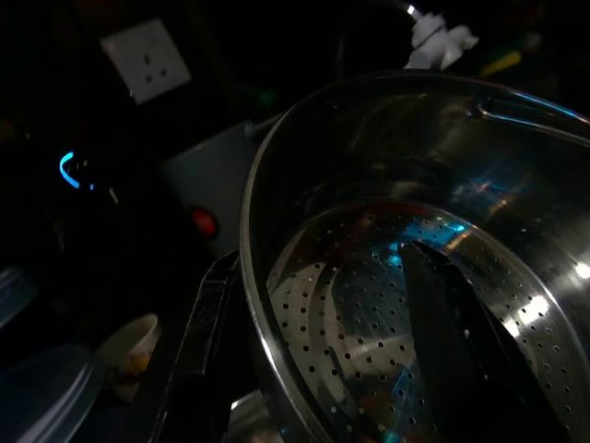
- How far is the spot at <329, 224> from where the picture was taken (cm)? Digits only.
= 15.9
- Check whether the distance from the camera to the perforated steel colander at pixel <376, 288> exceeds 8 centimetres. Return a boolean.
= true
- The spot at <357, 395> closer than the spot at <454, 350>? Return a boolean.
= false
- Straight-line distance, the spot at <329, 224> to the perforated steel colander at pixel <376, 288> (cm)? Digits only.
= 3.3
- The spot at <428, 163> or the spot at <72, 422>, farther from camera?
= spot at <72, 422>
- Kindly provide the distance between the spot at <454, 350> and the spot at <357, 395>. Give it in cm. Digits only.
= 5.8
